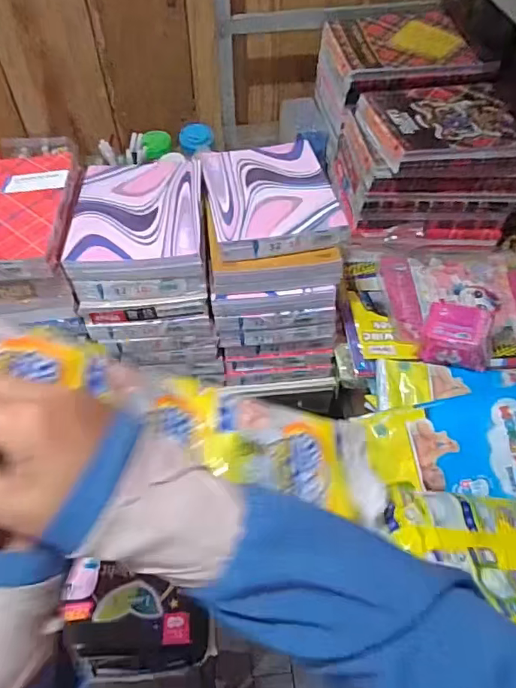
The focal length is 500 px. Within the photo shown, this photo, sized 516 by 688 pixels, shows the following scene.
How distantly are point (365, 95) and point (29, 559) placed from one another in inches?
30.79

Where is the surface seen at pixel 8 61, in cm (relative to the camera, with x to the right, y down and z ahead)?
(-50.0, -56.6, 97.2)

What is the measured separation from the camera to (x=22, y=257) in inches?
20.98

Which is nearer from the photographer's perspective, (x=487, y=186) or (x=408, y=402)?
(x=408, y=402)

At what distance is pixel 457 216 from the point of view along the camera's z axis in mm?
800

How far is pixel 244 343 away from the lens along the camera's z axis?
0.696 meters

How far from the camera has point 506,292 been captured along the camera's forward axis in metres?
0.771

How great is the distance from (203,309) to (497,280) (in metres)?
0.464

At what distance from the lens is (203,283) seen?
61.0cm

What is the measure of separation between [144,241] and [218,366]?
22.6cm

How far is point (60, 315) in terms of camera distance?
612 millimetres

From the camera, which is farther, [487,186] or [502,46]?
[502,46]

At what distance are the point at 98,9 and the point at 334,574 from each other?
1061 mm

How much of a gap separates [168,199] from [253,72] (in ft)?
1.865

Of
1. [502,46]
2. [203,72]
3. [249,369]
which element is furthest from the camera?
[203,72]

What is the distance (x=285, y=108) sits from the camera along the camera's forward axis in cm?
101.7

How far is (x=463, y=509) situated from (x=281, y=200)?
16.39 inches

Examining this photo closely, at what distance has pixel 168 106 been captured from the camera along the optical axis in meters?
1.064

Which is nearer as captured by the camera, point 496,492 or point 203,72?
point 496,492

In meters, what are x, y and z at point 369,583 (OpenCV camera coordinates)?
(0.055, 0.120, 0.254)

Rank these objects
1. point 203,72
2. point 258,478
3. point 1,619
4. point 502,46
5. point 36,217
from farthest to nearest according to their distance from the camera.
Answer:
1. point 203,72
2. point 502,46
3. point 36,217
4. point 258,478
5. point 1,619

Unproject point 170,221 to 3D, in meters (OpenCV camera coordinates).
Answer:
(-0.110, -0.151, 0.613)

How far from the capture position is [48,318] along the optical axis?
62.3cm
